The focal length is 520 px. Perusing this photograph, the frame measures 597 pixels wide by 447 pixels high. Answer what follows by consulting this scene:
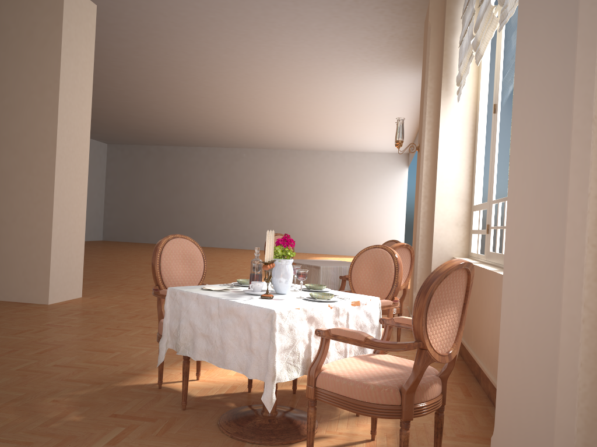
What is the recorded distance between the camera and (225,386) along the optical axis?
322cm

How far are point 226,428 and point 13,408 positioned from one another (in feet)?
3.73

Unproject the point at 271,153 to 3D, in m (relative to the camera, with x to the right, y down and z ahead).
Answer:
(-1.07, -3.01, 20.31)

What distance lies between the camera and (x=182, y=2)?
23.2 feet

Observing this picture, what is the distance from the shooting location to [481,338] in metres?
3.57

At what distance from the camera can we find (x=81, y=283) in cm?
639

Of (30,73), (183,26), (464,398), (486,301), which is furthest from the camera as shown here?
(183,26)

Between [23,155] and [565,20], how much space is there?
593cm

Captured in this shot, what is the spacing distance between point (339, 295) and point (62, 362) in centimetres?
211

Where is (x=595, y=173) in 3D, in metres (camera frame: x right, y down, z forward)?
(0.61, -0.12, 1.07)

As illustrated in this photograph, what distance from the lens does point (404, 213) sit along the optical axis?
19.5 meters

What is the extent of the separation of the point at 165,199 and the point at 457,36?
17.3 meters

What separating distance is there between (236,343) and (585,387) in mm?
1472

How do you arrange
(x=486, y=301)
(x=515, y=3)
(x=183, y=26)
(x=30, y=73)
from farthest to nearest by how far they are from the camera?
(x=183, y=26), (x=30, y=73), (x=486, y=301), (x=515, y=3)

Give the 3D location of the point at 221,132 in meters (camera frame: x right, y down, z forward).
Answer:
(-2.56, -3.23, 17.23)

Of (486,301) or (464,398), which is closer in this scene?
(464,398)

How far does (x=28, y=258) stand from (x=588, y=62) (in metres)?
5.98

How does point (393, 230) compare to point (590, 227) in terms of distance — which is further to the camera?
point (393, 230)

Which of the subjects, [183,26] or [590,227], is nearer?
[590,227]

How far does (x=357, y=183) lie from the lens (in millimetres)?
19792

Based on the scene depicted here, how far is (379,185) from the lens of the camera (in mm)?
19672

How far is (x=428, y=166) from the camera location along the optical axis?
17.6ft

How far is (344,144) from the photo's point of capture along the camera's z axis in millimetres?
18149
